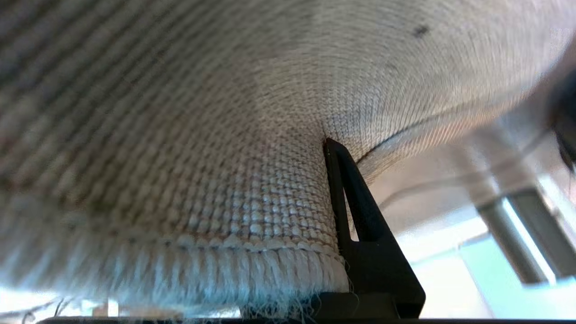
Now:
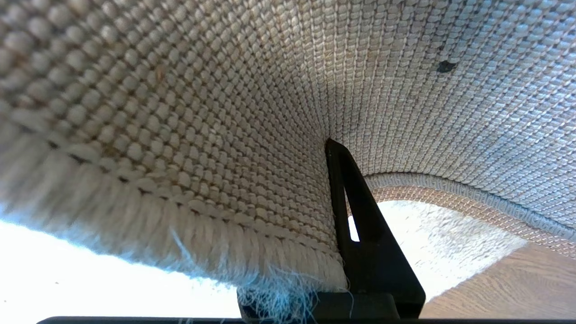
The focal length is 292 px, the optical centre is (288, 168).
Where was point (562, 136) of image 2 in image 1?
out of view
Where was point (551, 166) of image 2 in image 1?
out of view
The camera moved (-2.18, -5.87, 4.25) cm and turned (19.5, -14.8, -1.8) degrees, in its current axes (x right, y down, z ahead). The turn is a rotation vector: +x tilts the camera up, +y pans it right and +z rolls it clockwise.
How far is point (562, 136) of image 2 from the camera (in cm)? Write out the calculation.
In image 1: out of view, so can't triangulate
Estimated depth ≈ 11.6 cm
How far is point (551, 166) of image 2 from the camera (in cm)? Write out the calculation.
In image 1: out of view, so can't triangulate
Estimated depth ≈ 12.9 cm
